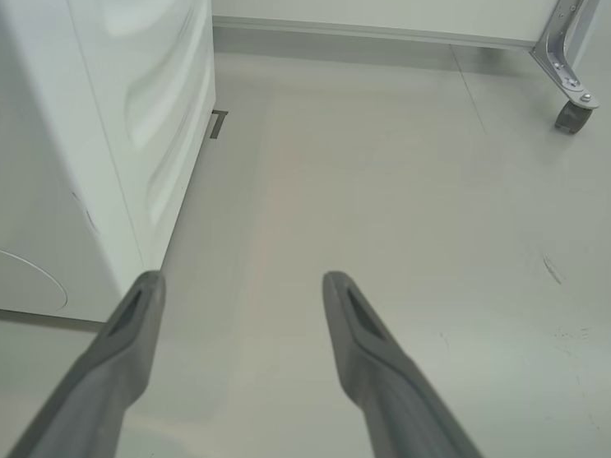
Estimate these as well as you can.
Distance of the caster seen at [572, 106] from the lens in millimetres?
About 744 millimetres from the camera.

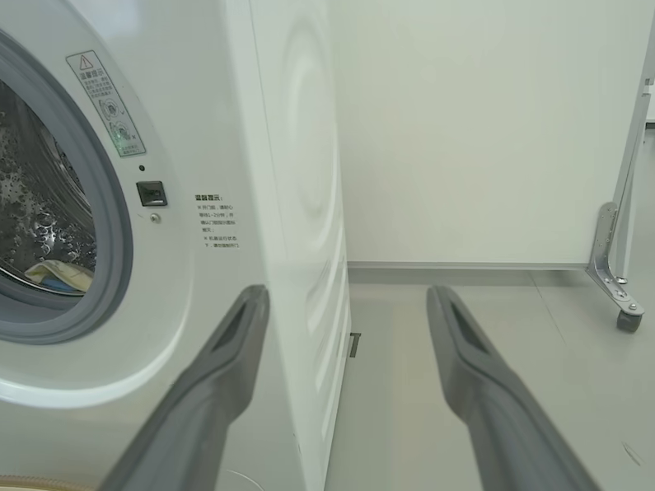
Distance of the wheeled white partition seen at [497, 113] from the lens in millimetres?
About 863 millimetres from the camera.

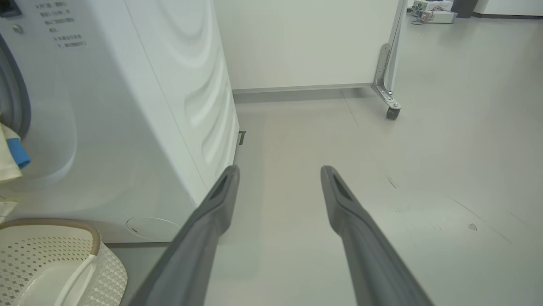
Distance of the washing machine seen at [140, 106] from the lens in millimetres?
About 230 millimetres from the camera.

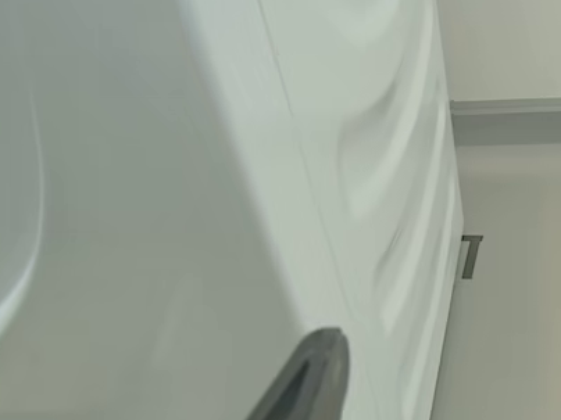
Distance of pixel [458, 68] from the lens in millimetres?
About 893 millimetres from the camera.

